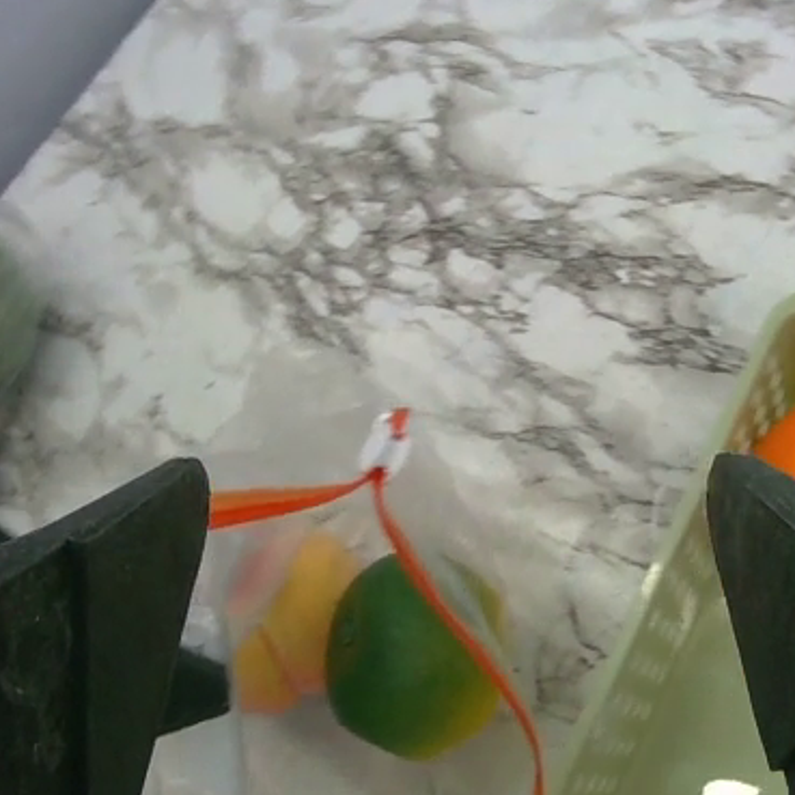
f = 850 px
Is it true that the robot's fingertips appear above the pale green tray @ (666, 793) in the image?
yes
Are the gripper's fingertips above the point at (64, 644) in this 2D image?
yes
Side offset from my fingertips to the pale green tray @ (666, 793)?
0.074 m right
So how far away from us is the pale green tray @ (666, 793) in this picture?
0.328 m
